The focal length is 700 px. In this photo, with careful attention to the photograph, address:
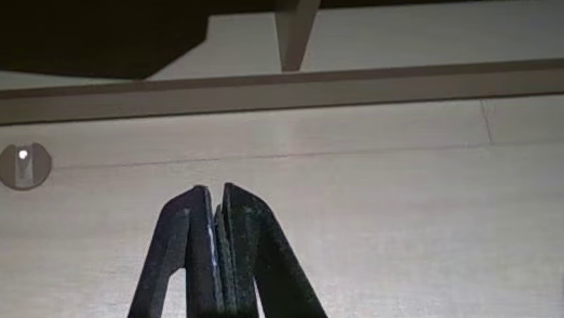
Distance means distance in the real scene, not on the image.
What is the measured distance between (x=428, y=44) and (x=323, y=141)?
13.9 cm

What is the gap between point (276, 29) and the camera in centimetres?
73.8

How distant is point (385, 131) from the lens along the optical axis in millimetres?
795

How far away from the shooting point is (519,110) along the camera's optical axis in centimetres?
82.7

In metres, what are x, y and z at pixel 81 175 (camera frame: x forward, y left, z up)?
(0.724, 0.212, -0.016)

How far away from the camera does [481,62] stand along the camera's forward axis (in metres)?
0.757

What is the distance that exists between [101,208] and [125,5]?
209 mm

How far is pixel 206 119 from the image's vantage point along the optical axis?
77.1 cm

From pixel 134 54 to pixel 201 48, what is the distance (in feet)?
0.221

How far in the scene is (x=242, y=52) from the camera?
2.375ft

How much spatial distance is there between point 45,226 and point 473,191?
446mm

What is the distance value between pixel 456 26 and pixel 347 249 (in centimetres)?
24.9

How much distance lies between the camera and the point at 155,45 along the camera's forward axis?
2.343ft

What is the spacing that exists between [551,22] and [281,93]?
0.278 metres

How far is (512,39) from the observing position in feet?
2.535

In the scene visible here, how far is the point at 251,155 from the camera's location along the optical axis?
761 mm

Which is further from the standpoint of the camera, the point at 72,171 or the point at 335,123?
the point at 335,123

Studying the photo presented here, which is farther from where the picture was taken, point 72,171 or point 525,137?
point 525,137

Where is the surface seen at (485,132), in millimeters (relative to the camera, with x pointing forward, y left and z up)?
(810, -211, 26)

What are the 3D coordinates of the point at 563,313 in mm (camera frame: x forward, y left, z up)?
(738, -271, -153)
